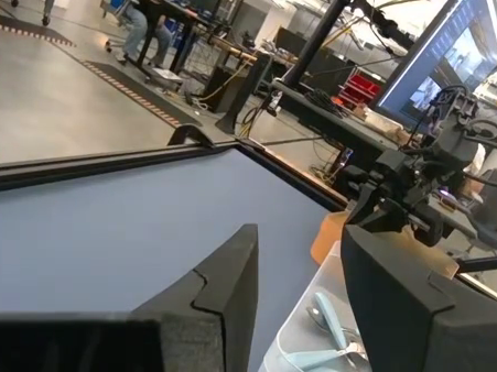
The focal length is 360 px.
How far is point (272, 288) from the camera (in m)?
0.412
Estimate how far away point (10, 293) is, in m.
0.253
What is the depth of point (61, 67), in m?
2.656
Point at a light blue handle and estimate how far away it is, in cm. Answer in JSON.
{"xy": [324, 304], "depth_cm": 41.4}
